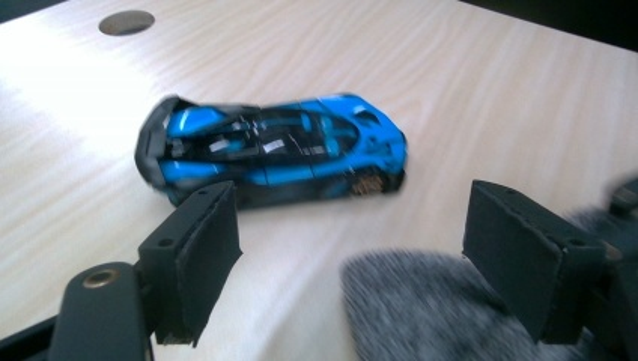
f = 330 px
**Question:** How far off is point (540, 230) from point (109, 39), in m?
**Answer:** 0.351 m.

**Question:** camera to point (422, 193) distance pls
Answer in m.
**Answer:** 0.198 m.

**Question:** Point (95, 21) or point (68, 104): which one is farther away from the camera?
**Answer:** Point (95, 21).

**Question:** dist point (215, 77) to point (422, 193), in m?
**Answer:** 0.183 m.

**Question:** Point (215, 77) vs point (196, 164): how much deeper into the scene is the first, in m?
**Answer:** 0.091 m.

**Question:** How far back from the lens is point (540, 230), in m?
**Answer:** 0.069 m.

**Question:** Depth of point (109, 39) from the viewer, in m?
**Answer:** 0.290 m.

